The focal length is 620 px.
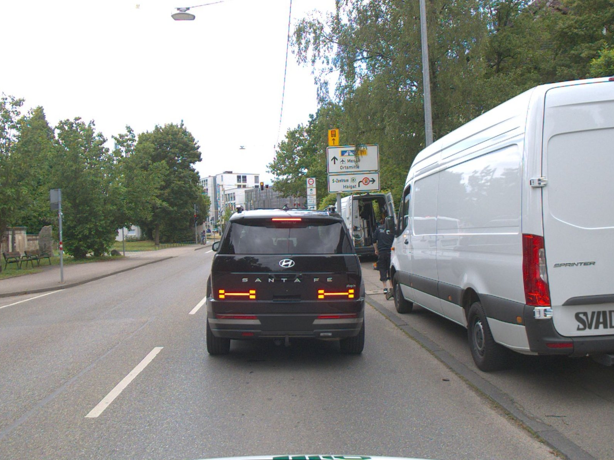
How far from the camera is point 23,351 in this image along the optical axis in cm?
812

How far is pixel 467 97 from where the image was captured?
65.0 feet

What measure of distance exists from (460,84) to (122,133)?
23.1 m

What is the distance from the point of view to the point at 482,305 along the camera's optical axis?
6.50 metres

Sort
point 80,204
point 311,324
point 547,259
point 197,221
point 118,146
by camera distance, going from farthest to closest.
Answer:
1. point 197,221
2. point 118,146
3. point 80,204
4. point 311,324
5. point 547,259

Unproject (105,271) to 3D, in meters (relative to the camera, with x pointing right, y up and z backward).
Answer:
(-8.42, -1.66, -25.65)

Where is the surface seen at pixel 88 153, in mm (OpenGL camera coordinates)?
(-11804, 3942, -33187)

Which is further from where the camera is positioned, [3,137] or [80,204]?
[80,204]

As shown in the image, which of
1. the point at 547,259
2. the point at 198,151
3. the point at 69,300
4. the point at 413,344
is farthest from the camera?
the point at 198,151

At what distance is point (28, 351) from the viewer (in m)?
8.09

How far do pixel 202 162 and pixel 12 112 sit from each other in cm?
4007

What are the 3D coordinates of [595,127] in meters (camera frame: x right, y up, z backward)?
(2.38, 0.81, -5.17)

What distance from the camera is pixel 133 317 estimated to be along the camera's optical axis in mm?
10739

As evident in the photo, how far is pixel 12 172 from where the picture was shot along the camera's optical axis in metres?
22.2

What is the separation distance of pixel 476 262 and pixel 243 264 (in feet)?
8.12

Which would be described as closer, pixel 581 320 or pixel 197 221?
pixel 581 320

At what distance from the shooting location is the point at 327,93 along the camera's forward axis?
24681 mm

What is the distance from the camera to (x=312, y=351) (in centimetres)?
741

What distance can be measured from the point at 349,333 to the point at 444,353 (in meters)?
1.44

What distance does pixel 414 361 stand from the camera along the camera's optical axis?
7126 millimetres

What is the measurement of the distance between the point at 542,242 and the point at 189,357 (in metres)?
4.36

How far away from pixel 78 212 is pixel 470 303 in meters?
29.6

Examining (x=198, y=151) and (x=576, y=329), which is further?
(x=198, y=151)
